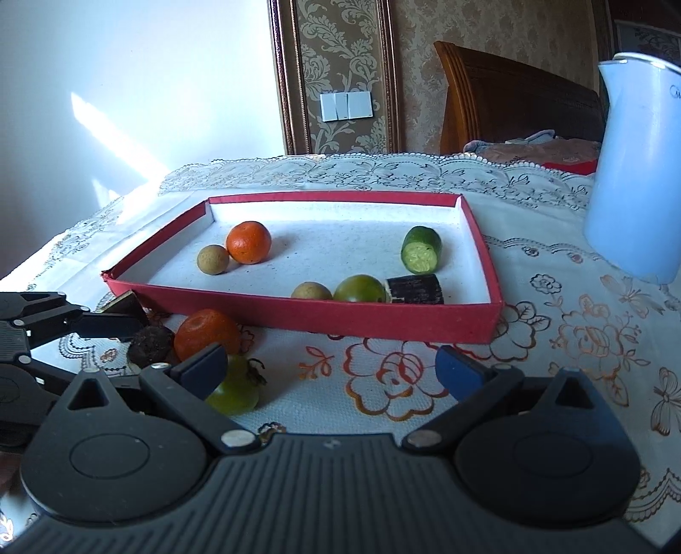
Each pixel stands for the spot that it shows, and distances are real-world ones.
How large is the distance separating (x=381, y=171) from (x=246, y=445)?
519 millimetres

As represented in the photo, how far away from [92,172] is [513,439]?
3.617 feet

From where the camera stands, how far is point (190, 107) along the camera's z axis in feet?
2.617

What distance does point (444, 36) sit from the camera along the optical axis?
961mm

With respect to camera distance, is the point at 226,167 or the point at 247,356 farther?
the point at 226,167

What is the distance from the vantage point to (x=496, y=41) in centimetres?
105.4

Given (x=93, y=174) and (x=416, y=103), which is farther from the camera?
(x=416, y=103)

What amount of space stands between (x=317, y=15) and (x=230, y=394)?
3.343 ft

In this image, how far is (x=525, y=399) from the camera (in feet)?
0.236

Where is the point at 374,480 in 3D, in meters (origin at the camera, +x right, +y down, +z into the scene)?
(0.007, 0.036, 0.045)

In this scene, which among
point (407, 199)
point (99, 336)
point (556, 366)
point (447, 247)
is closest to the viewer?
point (556, 366)

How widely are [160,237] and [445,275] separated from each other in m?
0.296

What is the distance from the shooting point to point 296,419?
0.521ft

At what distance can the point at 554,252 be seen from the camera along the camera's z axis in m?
0.265

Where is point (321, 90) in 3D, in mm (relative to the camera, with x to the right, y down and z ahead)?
(-29, -549, 863)

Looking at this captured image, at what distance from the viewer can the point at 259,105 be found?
0.852 m

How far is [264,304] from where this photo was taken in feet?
0.658

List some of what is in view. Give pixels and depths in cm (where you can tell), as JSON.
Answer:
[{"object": "small tan fruit", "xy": [213, 260], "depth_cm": 27.5}, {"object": "green round fruit", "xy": [360, 290], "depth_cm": 19.9}, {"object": "dark block", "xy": [415, 290], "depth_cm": 19.0}, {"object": "orange", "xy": [207, 335]}]
